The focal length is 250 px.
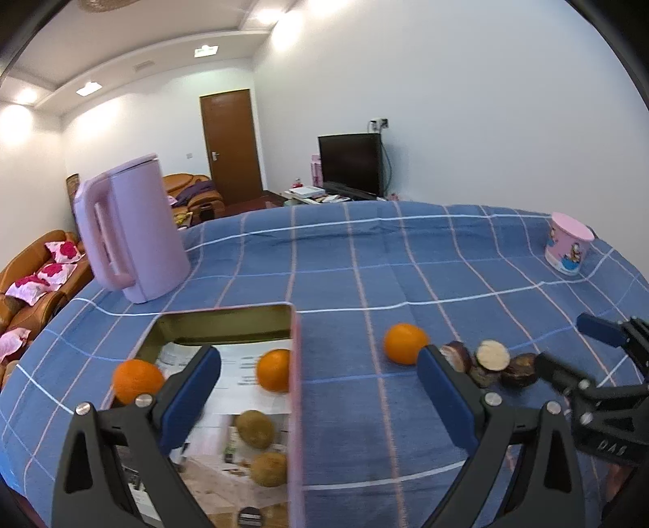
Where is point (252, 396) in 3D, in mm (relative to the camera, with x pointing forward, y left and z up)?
(186, 55, -99)

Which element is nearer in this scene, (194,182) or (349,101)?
(349,101)

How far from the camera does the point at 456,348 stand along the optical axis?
0.169 m

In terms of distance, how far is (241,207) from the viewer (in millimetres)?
3737

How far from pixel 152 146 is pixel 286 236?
13.560 ft

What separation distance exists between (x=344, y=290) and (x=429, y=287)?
0.110 m

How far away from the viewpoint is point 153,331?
0.669 feet

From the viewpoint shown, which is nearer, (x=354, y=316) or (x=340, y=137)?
(x=354, y=316)

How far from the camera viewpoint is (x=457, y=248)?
363mm

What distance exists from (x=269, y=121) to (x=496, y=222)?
377.6cm

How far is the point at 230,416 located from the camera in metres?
0.169

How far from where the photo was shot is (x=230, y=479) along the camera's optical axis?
0.121m

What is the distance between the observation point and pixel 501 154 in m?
0.826

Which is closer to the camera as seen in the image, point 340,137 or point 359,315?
point 359,315

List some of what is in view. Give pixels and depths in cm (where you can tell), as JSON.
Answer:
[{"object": "pink kettle", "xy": [130, 227], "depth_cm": 27.3}, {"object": "pink cartoon cup", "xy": [568, 243]}, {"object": "pink tin box", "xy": [295, 385], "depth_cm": 15.3}]

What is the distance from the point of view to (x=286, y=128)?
109.69 inches

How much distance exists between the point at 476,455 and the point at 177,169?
4377 mm

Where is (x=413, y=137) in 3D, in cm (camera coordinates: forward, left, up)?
(128.1, -59.8, 87.1)
